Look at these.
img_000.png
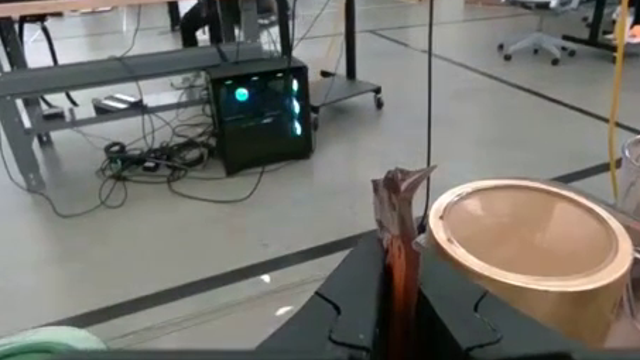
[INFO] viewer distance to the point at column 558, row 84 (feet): 10.3
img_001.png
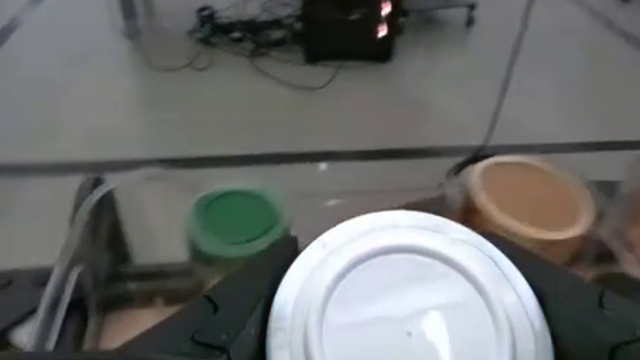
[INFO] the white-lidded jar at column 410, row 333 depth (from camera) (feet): 0.2
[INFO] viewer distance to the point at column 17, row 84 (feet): 6.6
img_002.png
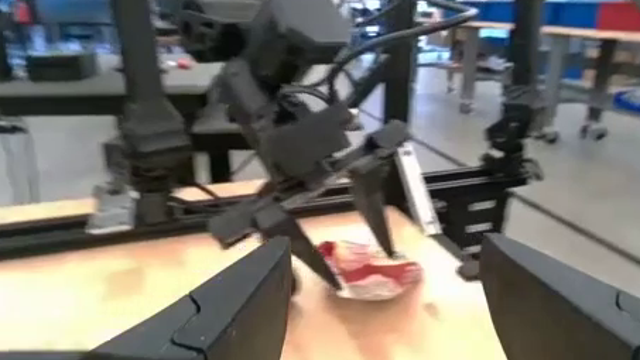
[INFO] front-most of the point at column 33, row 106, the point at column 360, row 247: point at column 360, row 247
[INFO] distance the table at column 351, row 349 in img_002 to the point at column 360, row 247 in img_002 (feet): 0.3
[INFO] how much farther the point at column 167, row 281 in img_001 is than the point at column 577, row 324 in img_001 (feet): 0.7
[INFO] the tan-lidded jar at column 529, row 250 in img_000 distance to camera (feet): 0.4
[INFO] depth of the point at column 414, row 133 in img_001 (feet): 6.2
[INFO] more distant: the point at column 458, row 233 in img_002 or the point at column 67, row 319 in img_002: point at column 458, row 233 in img_002
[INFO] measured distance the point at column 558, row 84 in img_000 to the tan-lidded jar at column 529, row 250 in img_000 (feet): 11.5
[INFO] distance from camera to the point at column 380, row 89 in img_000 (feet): 9.6
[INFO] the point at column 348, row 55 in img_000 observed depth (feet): 9.9
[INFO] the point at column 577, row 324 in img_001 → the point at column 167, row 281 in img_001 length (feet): 0.8
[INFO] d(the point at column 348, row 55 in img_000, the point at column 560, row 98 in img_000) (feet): 4.6
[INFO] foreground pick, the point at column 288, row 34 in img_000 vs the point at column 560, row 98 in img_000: point at column 288, row 34 in img_000
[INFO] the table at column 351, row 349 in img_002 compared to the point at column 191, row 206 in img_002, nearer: table at column 351, row 349 in img_002
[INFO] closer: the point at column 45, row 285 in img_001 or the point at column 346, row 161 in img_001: point at column 45, row 285 in img_001
